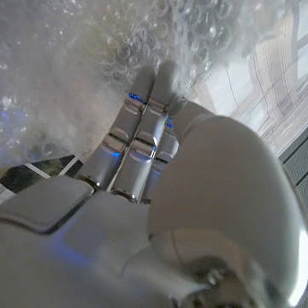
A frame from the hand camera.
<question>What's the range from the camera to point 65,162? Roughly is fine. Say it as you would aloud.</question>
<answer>Fifty-two centimetres.</answer>
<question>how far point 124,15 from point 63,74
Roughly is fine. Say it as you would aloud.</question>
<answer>Nineteen centimetres.</answer>
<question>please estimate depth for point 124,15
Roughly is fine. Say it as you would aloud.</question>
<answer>Forty-four centimetres.</answer>
